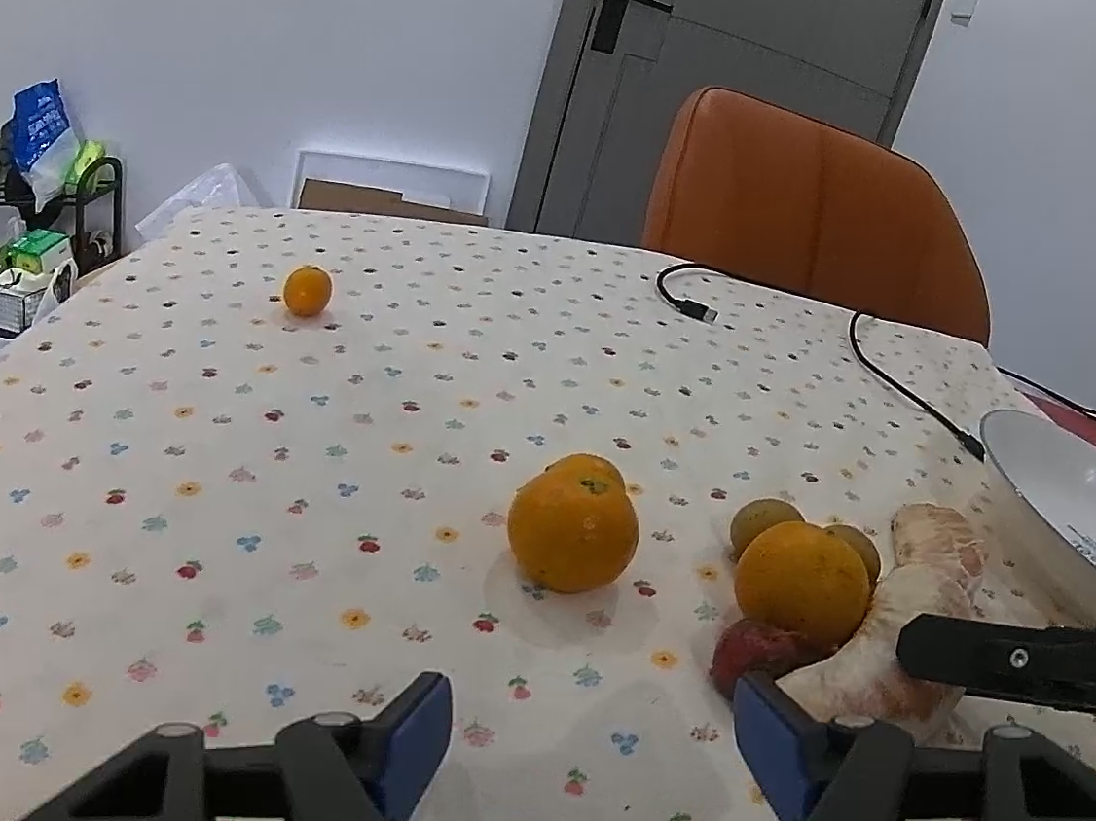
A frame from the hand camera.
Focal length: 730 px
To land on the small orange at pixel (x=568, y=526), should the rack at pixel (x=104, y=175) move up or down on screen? Down
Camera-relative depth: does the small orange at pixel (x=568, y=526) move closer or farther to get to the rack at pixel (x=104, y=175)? Farther
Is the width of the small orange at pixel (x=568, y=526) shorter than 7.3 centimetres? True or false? True
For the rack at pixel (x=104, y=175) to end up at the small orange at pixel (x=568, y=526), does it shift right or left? Right
